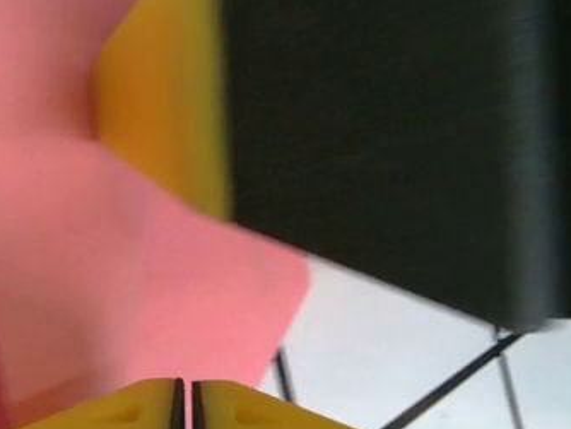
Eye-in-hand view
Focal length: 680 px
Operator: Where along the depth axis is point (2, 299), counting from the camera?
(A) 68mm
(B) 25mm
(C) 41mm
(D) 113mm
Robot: (D)
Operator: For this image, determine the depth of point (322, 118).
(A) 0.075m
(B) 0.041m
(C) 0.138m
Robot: (A)
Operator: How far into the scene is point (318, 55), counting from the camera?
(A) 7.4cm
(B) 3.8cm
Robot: (A)
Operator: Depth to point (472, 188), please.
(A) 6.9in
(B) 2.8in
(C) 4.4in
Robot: (B)
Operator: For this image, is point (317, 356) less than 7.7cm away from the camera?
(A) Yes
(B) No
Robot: (B)
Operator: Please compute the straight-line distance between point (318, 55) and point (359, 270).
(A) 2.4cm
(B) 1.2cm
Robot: (A)
